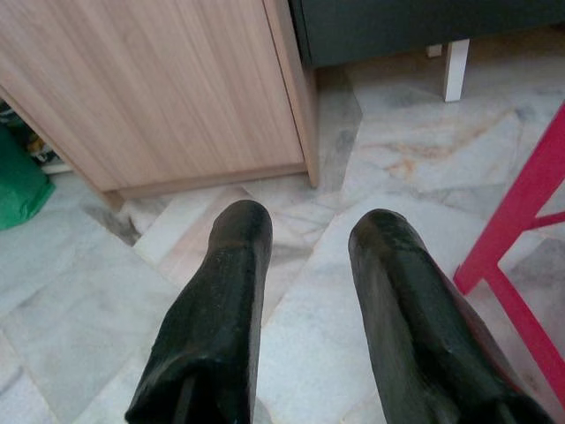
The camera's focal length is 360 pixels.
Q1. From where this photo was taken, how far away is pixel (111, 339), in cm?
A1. 74.3 cm

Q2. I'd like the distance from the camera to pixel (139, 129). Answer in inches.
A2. 29.8 in

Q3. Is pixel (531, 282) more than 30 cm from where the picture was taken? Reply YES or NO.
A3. YES

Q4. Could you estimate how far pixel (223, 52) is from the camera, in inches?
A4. 24.2 in

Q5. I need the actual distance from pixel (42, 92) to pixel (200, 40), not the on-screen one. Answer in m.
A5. 0.351 m

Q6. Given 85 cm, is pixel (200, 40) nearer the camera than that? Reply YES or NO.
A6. YES

